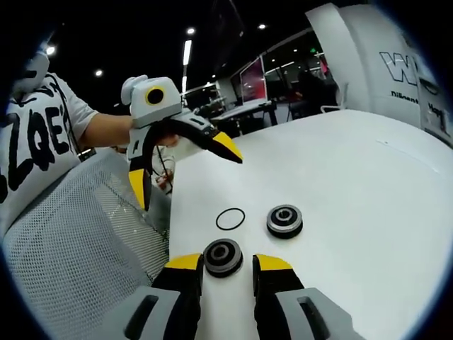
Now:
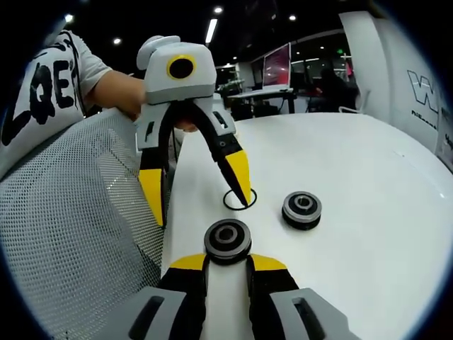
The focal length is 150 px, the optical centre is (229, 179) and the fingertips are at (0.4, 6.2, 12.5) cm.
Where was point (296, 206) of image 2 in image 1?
[277, 219]
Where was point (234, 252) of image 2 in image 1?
[227, 265]
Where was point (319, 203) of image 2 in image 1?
[299, 212]
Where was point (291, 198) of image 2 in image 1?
[272, 213]
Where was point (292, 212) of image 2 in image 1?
[275, 225]
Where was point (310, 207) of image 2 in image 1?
[290, 218]
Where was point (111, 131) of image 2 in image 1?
[108, 171]
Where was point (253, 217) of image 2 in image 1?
[242, 233]
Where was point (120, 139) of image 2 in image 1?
[117, 177]
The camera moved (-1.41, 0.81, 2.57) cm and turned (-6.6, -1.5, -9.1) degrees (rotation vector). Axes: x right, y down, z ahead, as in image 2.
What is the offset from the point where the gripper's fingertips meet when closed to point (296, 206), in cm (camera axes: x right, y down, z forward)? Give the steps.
Match in image 1: (277, 219)
Lens distortion: too large to triangulate
Depth by eye ≈ 13.6 cm
Right of the camera ≈ 6.6 cm
Down from the camera ≈ 2.6 cm
Offset = (right, down, depth) - fingertips = (6.6, 2.6, 13.6) - (0.4, 6.2, 12.5) = (6.2, -3.6, 1.1) cm
Is that point where the fingertips would close? no
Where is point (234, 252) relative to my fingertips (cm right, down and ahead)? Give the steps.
Match in image 1: (227, 265)
Lens distortion: too large to triangulate
Depth by eye ≈ 11.2 cm
Right of the camera ≈ 0.4 cm
Down from the camera ≈ 5.9 cm
Offset = (right, down, depth) - fingertips = (0.4, 5.9, 11.2) - (0.4, 6.2, 12.5) = (0.0, -0.3, -1.3) cm
Is that point where the fingertips would close? yes
